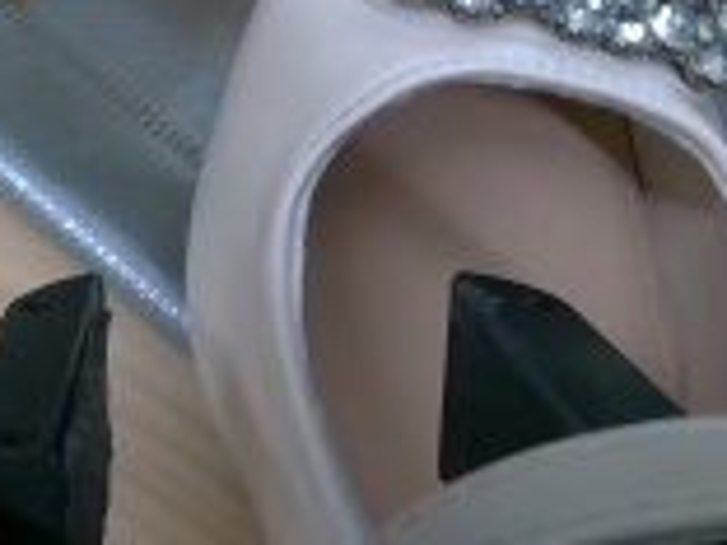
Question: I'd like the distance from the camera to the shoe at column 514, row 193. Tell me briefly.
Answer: Somewhere near 175 millimetres.

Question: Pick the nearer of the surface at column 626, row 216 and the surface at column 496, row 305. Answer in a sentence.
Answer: The surface at column 496, row 305 is closest.

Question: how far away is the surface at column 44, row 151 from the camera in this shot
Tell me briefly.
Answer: Close to 162 millimetres.

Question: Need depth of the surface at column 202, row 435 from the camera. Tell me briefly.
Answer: Somewhere near 159 millimetres.

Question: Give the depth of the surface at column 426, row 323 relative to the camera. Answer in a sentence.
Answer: Its depth is about 168 millimetres.

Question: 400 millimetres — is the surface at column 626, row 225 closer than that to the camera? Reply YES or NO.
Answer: YES

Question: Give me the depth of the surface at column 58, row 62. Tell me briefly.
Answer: Roughly 169 millimetres.

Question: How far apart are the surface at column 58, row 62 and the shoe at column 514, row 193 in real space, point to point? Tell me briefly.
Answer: Looks like 80 millimetres.

